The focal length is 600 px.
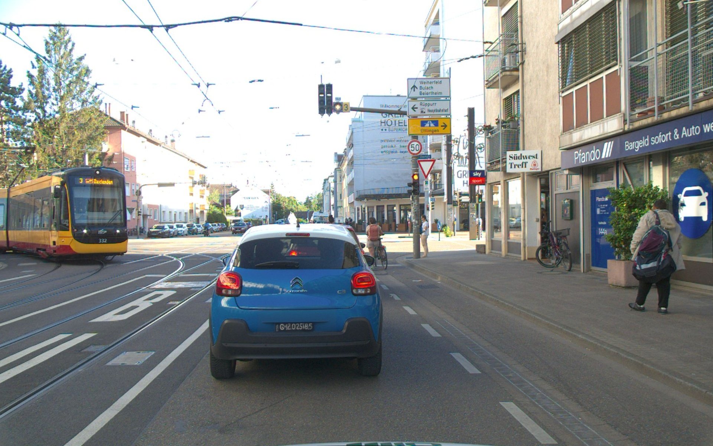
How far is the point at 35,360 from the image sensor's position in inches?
262

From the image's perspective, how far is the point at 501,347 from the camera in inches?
293

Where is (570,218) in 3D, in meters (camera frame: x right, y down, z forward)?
(5.52, -0.02, 15.94)

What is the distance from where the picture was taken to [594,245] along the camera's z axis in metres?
14.7

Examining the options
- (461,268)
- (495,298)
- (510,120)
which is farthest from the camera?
(510,120)

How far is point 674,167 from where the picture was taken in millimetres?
11417

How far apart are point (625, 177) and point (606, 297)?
4012mm

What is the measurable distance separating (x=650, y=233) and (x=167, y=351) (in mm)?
6680

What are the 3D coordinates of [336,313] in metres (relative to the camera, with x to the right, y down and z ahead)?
(-0.24, 0.83, 5.53)

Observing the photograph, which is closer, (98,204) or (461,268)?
(461,268)

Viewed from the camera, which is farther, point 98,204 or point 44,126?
point 44,126

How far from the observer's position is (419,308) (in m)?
10.9

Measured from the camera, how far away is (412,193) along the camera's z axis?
245 ft

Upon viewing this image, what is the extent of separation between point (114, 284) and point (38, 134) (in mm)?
46854

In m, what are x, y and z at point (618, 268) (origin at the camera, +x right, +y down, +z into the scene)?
(4.98, 0.92, 11.69)

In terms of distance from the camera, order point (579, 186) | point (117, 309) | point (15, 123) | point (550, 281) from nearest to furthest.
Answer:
1. point (117, 309)
2. point (550, 281)
3. point (579, 186)
4. point (15, 123)

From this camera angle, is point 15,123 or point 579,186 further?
point 15,123

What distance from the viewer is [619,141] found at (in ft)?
40.2

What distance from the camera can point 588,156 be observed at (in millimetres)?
13622

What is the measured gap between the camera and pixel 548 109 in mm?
17104

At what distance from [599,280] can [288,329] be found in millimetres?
9445

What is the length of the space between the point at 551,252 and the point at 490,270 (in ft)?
5.89

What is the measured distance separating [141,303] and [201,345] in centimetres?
421
